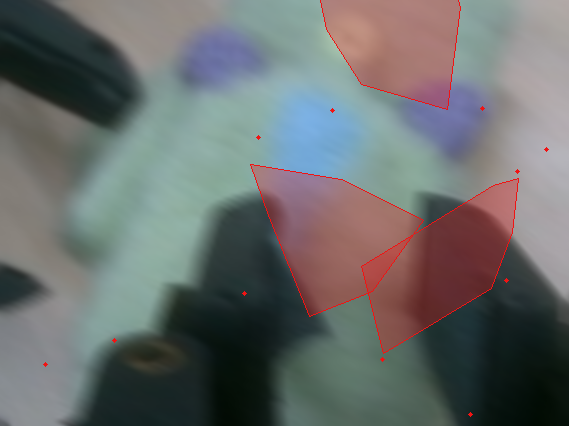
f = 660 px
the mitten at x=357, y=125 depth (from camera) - 12 cm.
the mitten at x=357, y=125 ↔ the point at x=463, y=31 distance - 3 cm.
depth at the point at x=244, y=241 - 9 cm.
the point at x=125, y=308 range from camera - 10 cm.
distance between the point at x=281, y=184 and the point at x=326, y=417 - 4 cm.
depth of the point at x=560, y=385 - 7 cm.
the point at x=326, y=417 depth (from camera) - 11 cm.
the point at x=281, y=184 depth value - 12 cm.
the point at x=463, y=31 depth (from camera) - 13 cm.
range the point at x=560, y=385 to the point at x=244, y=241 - 4 cm.
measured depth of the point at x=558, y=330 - 7 cm.
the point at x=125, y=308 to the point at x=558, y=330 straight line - 6 cm.
